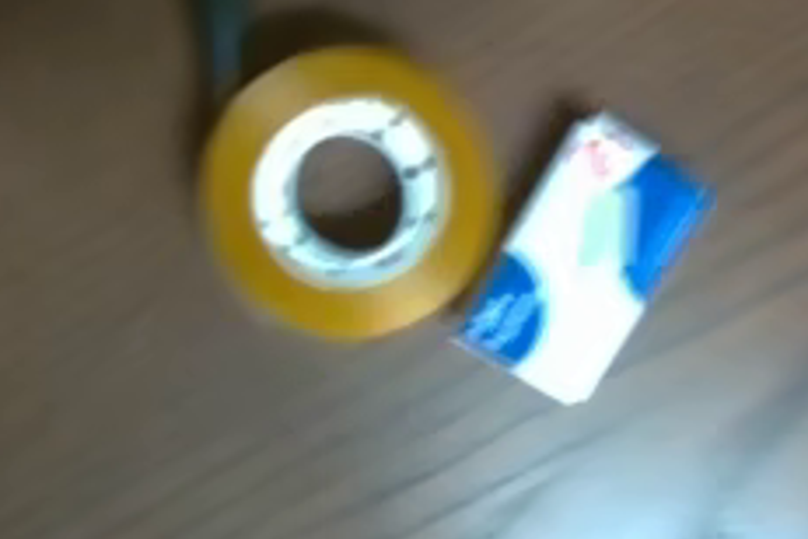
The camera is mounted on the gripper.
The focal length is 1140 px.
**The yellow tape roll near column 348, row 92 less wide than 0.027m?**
no

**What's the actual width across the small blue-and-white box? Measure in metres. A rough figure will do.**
I'd estimate 0.03m.

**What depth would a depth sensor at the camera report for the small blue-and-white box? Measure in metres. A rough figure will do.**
0.23m, roughly.

